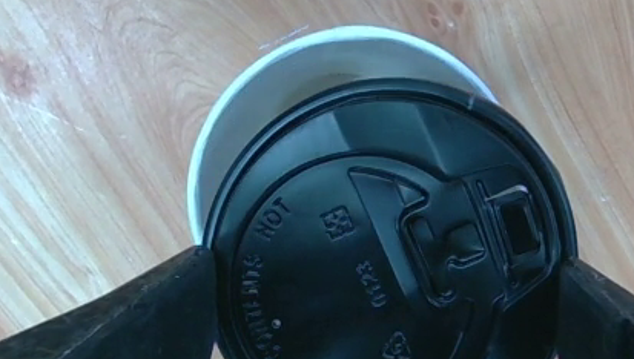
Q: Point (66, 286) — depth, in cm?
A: 29.2
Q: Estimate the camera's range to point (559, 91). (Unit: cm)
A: 27.7
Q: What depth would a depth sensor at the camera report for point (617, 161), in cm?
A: 28.3
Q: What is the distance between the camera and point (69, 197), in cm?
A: 28.5
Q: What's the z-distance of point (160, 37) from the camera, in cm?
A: 27.4
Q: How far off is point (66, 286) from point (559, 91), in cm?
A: 22.6
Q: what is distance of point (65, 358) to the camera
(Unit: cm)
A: 9.0
